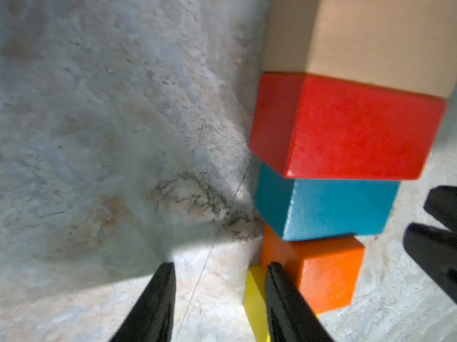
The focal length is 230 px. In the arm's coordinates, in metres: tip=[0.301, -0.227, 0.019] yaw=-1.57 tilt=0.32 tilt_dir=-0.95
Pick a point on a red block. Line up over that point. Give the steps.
Red block: at (333, 128)
Where the gripper would land: (212, 254)
Gap right in the picture ~ 0.031 m
Gap up in the picture ~ 0.060 m
Picture right, in the arm's axes = (cos(yaw), sin(yaw)) = (cos(-1.57), sin(-1.57)) = (0.001, -1.000)
Picture up, in the arm's axes = (-sin(yaw), cos(yaw)) = (1.000, 0.001)
Move = gap right * picture right + gap up * picture up = 0.031 * (0.001, -1.000) + 0.060 * (1.000, 0.001) = (0.060, -0.031) m
New position = tip + move = (0.301, -0.227) + (0.060, -0.031) = (0.361, -0.258) m
Distance to move = sqrt(0.060**2 + (-0.031)**2) = 0.068 m
Lined up before the move (within 0.02 m)? 0.068 >= 0.02, so no
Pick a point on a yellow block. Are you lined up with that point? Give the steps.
Yellow block: at (255, 285)
Where the gripper would land: (212, 254)
Gap right in the picture ~ 0.018 m
Gap up in the picture ~ -0.014 m
Picture right, in the arm's axes = (cos(yaw), sin(yaw)) = (cos(-1.57), sin(-1.57)) = (0.001, -1.000)
Picture up, in the arm's axes = (-sin(yaw), cos(yaw)) = (1.000, 0.001)
Move = gap right * picture right + gap up * picture up = 0.018 * (0.001, -1.000) + (-0.014) * (1.000, 0.001) = (-0.014, -0.018) m
New position = tip + move = (0.301, -0.227) + (-0.014, -0.018) = (0.287, -0.245) m
Distance to move = sqrt((-0.014)**2 + (-0.018)**2) = 0.023 m
Lined up (within 0.02 m)? 0.023 >= 0.02, so no
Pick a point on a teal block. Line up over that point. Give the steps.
Teal block: at (308, 209)
Where the gripper would land: (212, 254)
Gap right in the picture ~ 0.030 m
Gap up in the picture ~ 0.032 m
Picture right, in the arm's axes = (cos(yaw), sin(yaw)) = (cos(-1.57), sin(-1.57)) = (0.001, -1.000)
Picture up, in the arm's axes = (-sin(yaw), cos(yaw)) = (1.000, 0.001)
Move = gap right * picture right + gap up * picture up = 0.030 * (0.001, -1.000) + 0.032 * (1.000, 0.001) = (0.032, -0.030) m
New position = tip + move = (0.301, -0.227) + (0.032, -0.030) = (0.333, -0.257) m
Distance to move = sqrt(0.032**2 + (-0.030)**2) = 0.044 m
Lined up before the move (within 0.02 m)? 0.044 >= 0.02, so no
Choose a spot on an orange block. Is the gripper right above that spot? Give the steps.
Orange block: at (321, 263)
Where the gripper would land: (212, 254)
Gap right in the picture ~ 0.034 m
Gap up in the picture ~ 0.013 m (measured parallel to the ground, though from here the point appears below the landing spot)
Picture right, in the arm's axes = (cos(yaw), sin(yaw)) = (cos(-1.57), sin(-1.57)) = (0.001, -1.000)
Picture up, in the arm's axes = (-sin(yaw), cos(yaw)) = (1.000, 0.001)
Move = gap right * picture right + gap up * picture up = 0.034 * (0.001, -1.000) + 0.013 * (1.000, 0.001) = (0.013, -0.034) m
New position = tip + move = (0.301, -0.227) + (0.013, -0.034) = (0.314, -0.261) m
Distance to move = sqrt(0.013**2 + (-0.034)**2) = 0.036 m
Lined up (within 0.02 m)? 0.036 >= 0.02, so no
